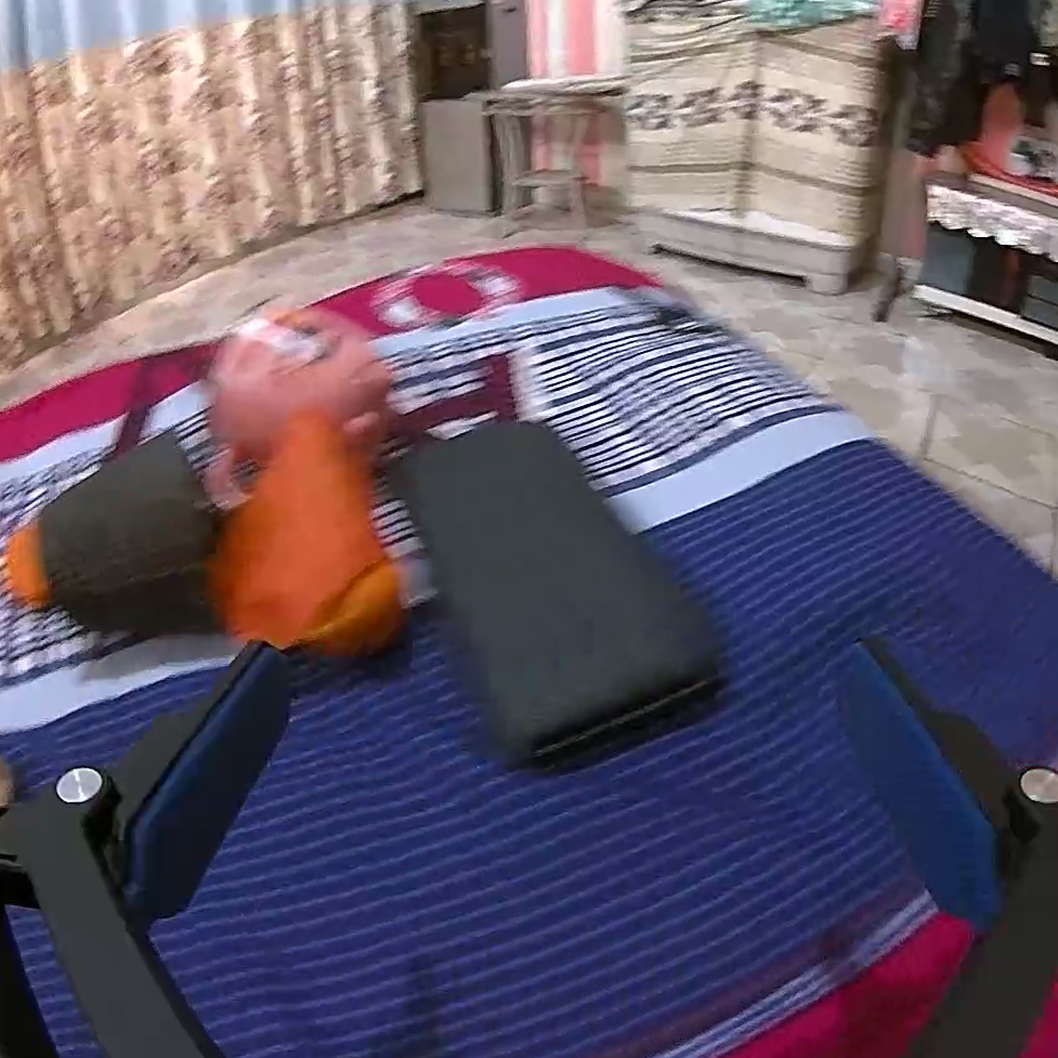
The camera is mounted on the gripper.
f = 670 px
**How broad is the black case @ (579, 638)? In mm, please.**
74 millimetres.

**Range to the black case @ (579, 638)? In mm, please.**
208 millimetres.

